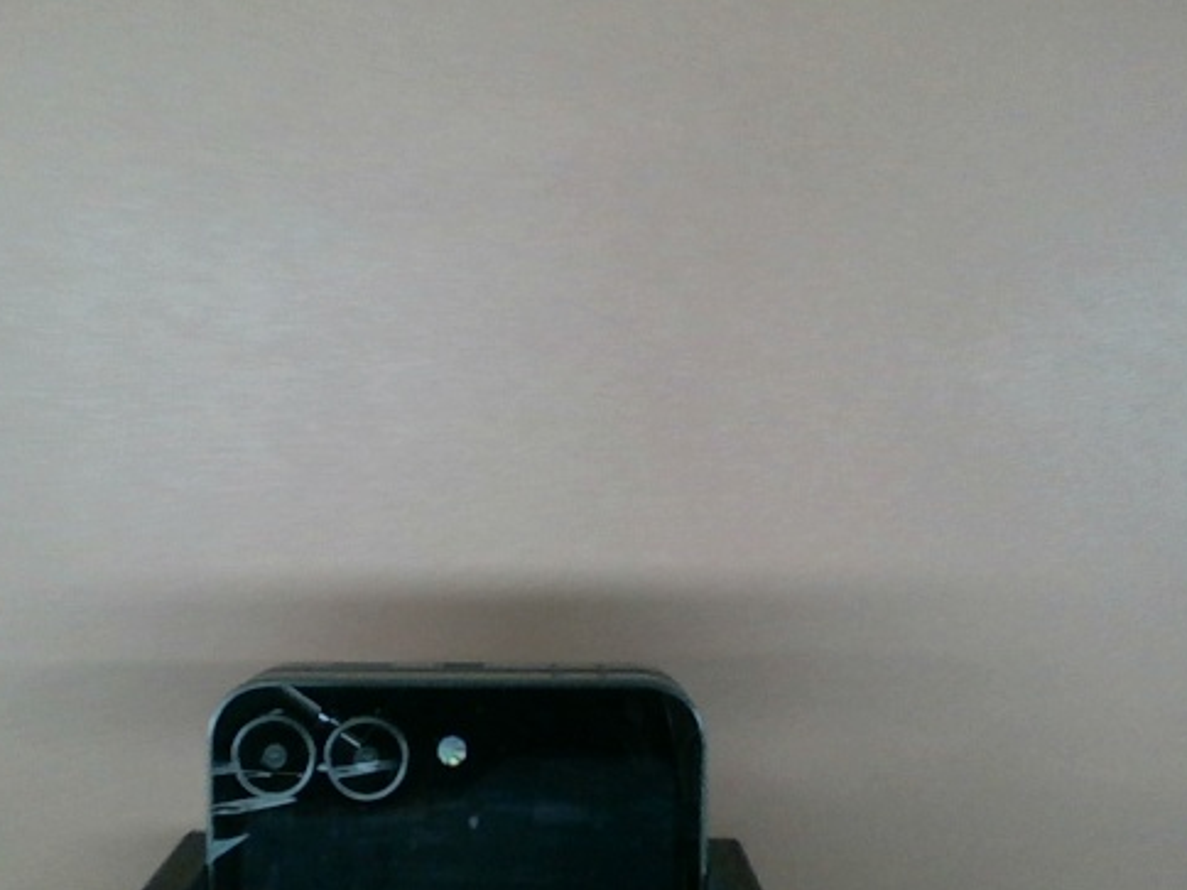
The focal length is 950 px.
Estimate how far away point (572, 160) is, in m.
0.207
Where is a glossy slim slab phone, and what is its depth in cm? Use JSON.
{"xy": [457, 856], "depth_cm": 13.4}
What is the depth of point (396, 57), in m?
0.202
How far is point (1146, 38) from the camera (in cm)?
22.1
